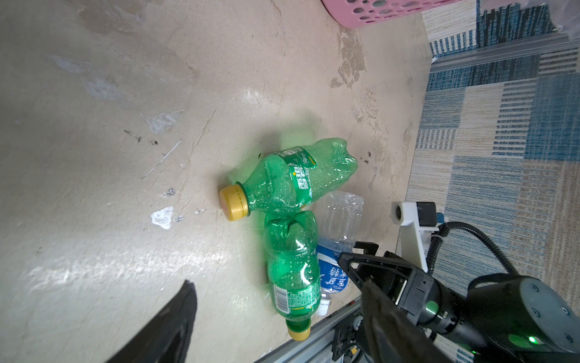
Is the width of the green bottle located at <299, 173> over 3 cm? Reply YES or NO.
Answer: YES
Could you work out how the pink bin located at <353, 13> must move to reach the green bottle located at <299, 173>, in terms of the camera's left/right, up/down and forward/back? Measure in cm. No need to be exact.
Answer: left by 8, down by 19, back by 6
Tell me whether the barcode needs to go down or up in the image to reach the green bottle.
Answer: up
